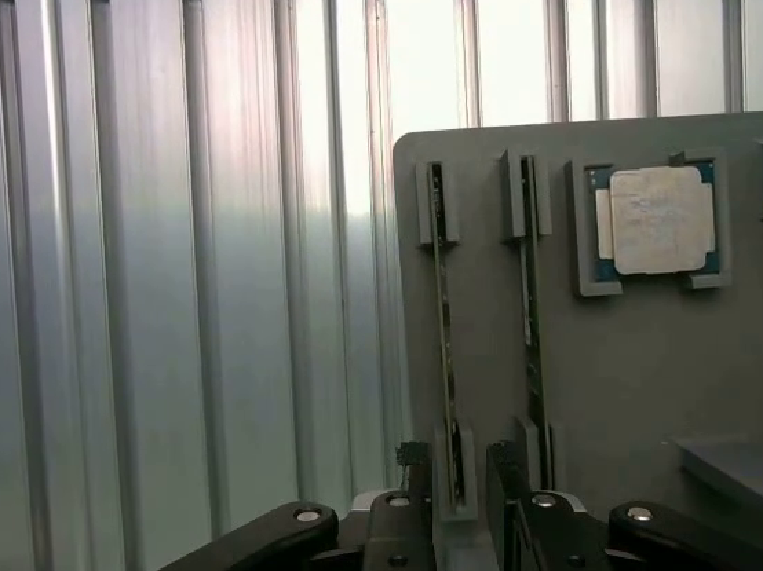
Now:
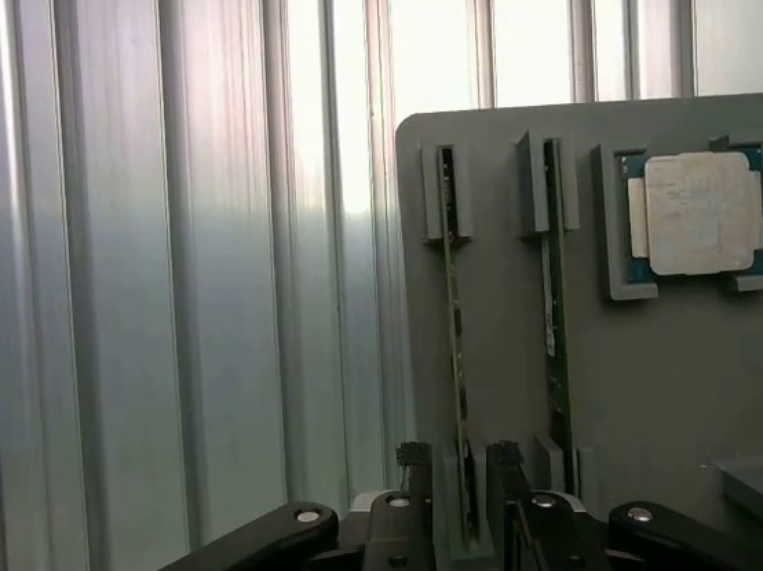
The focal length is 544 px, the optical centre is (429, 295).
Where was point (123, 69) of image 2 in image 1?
[152, 92]
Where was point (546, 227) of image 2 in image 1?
[522, 233]
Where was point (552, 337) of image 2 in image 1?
[529, 328]
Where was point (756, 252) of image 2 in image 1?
[708, 254]
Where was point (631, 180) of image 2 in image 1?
[598, 191]
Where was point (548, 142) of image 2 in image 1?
[524, 159]
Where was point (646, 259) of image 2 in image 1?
[611, 260]
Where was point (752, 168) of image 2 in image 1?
[705, 181]
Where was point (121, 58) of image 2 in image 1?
[151, 82]
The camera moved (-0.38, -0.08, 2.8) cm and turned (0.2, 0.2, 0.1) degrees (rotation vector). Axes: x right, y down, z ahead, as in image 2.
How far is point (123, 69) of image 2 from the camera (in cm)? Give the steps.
Same point in image 1: (152, 92)
Lens distortion: small
Without the rotation = (152, 92) rotated by (-0.2, -0.2, -0.1) degrees = (150, 94)
Disparity in x = 150 - 123 = 27 px
Pixels from centre = 150 - 429 = -279 px
Depth = (focal length * move right - pixels from centre * move ahead) / disparity = (544 * (-0.38) - (-279) * 2.8) / 27 = (-206.72 - (-781.2)) / 27 = 574.48 / 27 = 21.3 cm
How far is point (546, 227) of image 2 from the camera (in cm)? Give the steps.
Same point in image 1: (522, 233)
Lens distortion: small
Without the rotation = (522, 233) rotated by (-0.2, -0.2, -0.1) degrees = (520, 235)
Disparity in x = 520 - 546 = -26 px
Pixels from centre = 520 - 429 = 91 px
Depth = (focal length * move right - pixels from centre * move ahead) / disparity = (544 * (-0.38) - 91 * 2.8) / (-26) = (-206.72 - 254.8) / (-26) = -461.52 / (-26) = 17.8 cm
